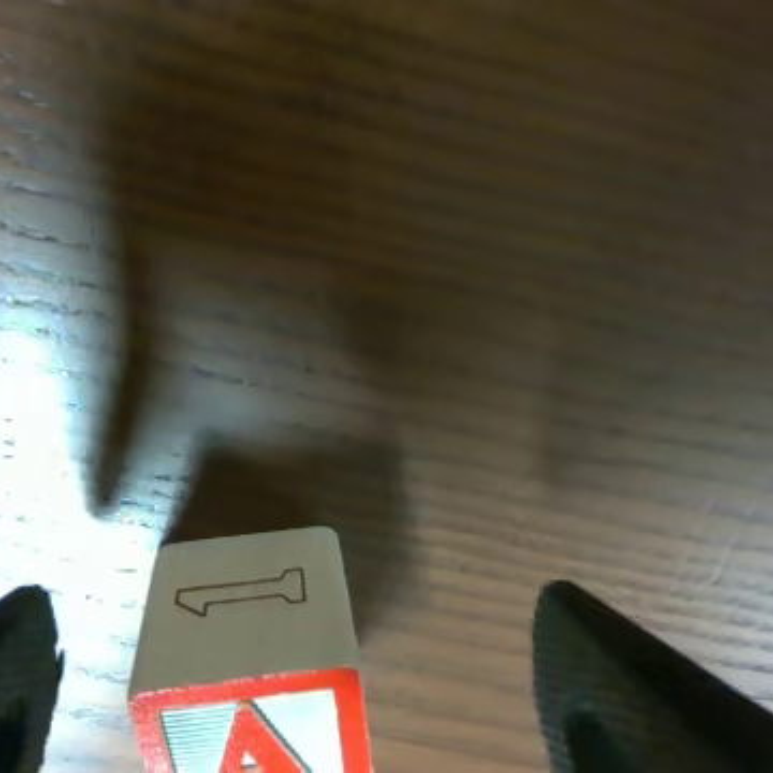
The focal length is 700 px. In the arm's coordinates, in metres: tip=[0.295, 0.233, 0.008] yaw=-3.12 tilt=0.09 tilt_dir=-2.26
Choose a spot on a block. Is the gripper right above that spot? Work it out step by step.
Block: at (245, 688)
Spot straight below the gripper: (284, 639)
Error right in the image ≈ -0.005 m
Error up in the image ≈ 0.000 m
Image right, in the arm's axes = (cos(yaw), sin(yaw)) = (cos(-3.12), sin(-3.12)) = (-1.000, -0.022)
Image up, in the arm's axes = (-sin(yaw), cos(yaw)) = (0.022, -1.000)
Move = error right × image right + error up × image up = -0.005 × (-1.000, -0.022) + 0.000 × (0.022, -1.000) = (0.005, 0.000) m
Target = tip + move = (0.295, 0.233) + (0.005, 0.000) = (0.300, 0.233) m
Length of the move = √(0.005² + 0.000²) = 0.005 m
Lined up (within 0.02 m)? 0.005 < 0.02, so yes
